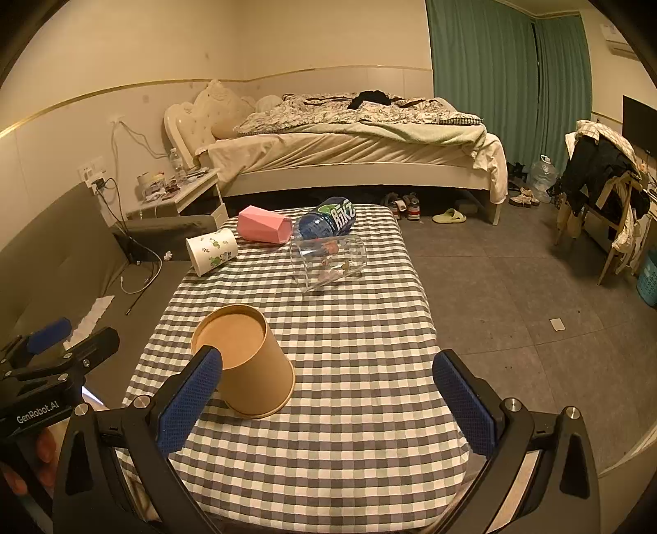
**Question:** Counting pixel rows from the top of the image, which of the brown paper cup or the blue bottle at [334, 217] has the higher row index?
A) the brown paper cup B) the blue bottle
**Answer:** A)

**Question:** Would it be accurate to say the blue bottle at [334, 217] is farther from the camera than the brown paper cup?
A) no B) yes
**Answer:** B)

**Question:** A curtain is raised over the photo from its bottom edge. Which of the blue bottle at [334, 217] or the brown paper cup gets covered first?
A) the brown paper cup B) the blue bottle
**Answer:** A)

